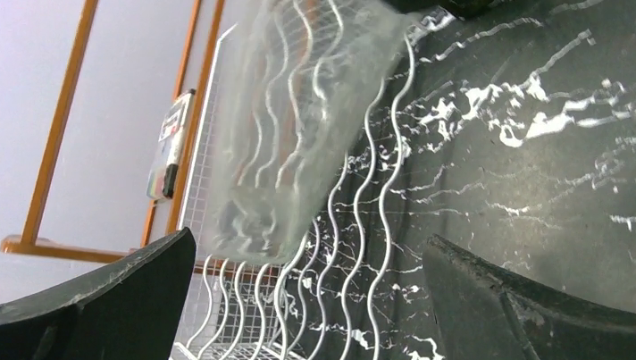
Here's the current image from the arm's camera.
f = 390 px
Determine whether the point at (551, 174) or the point at (251, 270) is closer to the camera. -> The point at (551, 174).
Guess how far the point at (447, 148) is from the lens. Give it in millimetres. -> Approx. 346 mm.
Find the depth of the point at (589, 332). Give it in millimetres. -> Approx. 60 mm.
How much is the distance from the point at (19, 101) to the point at (600, 173) in millimetres? -> Approx. 700 mm.
Which is nearer to us in this shot, the point at (600, 173) or the point at (121, 72)? -> The point at (600, 173).
please estimate depth for the point at (19, 101)
Give it in millimetres. -> Approx. 557 mm.
